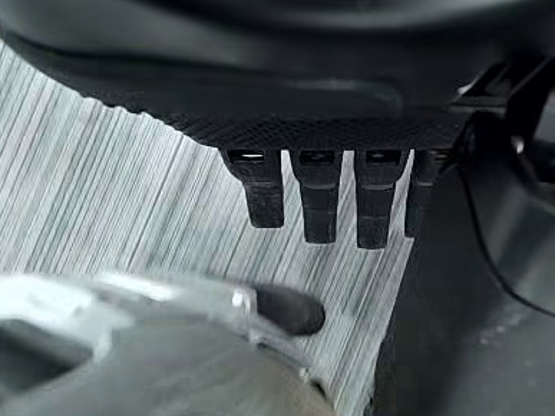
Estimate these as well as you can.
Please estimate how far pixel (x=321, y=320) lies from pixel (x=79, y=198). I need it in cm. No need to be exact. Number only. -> 33
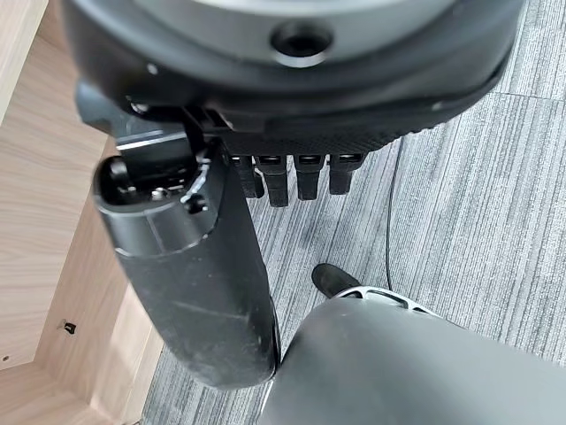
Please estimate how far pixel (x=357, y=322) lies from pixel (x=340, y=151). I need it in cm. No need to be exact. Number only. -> 6
